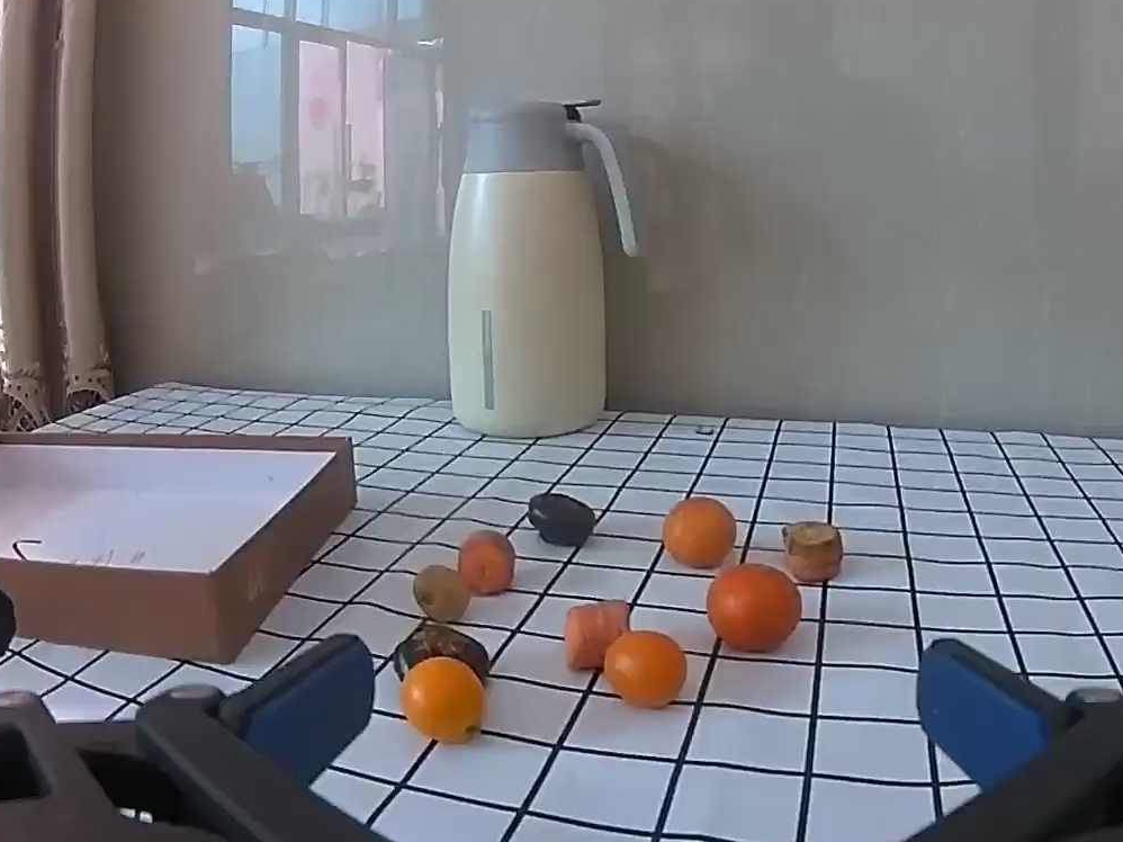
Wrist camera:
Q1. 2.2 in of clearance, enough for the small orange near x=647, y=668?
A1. Yes.

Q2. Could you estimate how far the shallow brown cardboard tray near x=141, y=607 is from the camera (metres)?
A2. 0.332 m.

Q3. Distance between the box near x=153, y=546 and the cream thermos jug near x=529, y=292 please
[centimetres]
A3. 34.0 cm.

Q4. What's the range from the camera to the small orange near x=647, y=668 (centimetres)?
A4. 32.2 cm.

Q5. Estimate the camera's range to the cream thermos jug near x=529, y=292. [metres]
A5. 0.646 m.

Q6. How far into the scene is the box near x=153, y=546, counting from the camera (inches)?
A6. 17.7 in.

